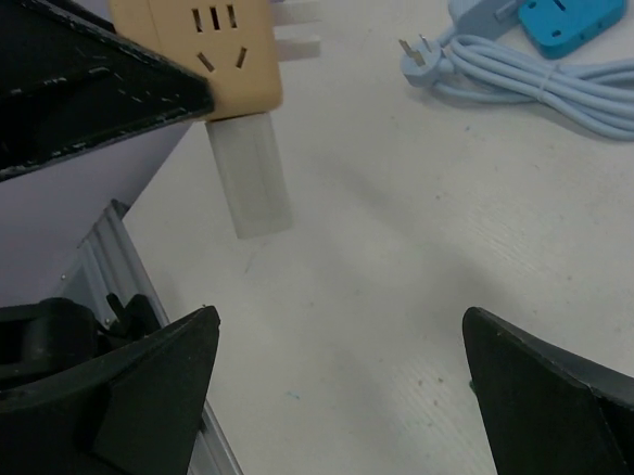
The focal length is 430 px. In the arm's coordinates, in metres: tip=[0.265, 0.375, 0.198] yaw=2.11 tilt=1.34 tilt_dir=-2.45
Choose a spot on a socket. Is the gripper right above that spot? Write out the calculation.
Socket: at (223, 40)
Going straight down, the gripper lands at: (482, 385)
Offset right in the picture ~ -0.020 m
Offset up in the picture ~ 0.098 m
Picture right, in the arm's axes = (cos(yaw), sin(yaw)) = (cos(2.11), sin(2.11)) = (-0.513, 0.858)
Picture up, in the arm's axes = (-sin(yaw), cos(yaw)) = (-0.858, -0.513)
Move = offset right * picture right + offset up * picture up = -0.020 * (-0.513, 0.858) + 0.098 * (-0.858, -0.513) = (-0.074, -0.067) m
New position = tip + move = (0.265, 0.375) + (-0.074, -0.067) = (0.191, 0.308) m
Distance to move = sqrt((-0.074)**2 + (-0.067)**2) = 0.100 m
Lined up (within 0.02 m)? 0.100 >= 0.02, so no
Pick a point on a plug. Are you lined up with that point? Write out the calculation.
Plug: at (420, 60)
Going straight down, the gripper lands at: (482, 385)
Offset right in the picture ~ -0.001 m
Offset up in the picture ~ 0.248 m
Picture right, in the arm's axes = (cos(yaw), sin(yaw)) = (cos(2.11), sin(2.11)) = (-0.513, 0.858)
Picture up, in the arm's axes = (-sin(yaw), cos(yaw)) = (-0.858, -0.513)
Move = offset right * picture right + offset up * picture up = -0.001 * (-0.513, 0.858) + 0.248 * (-0.858, -0.513) = (-0.212, -0.128) m
New position = tip + move = (0.265, 0.375) + (-0.212, -0.128) = (0.053, 0.247) m
Distance to move = sqrt((-0.212)**2 + (-0.128)**2) = 0.248 m
Lined up (within 0.02 m)? 0.248 >= 0.02, so no
